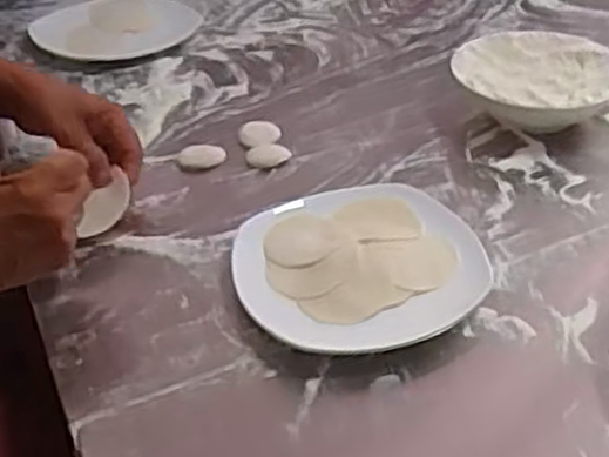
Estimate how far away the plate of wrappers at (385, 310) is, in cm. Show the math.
Edge pixels: (235, 296), (484, 247)
Real size ≈ 19.3 cm
Apparent size = √((484 - 235)² + (296 - 247)²) = 254 px
Focal length ≈ 860 px
Depth = focal length · real size / apparent size = 860 · 19.3 / 254 = 65.3 cm
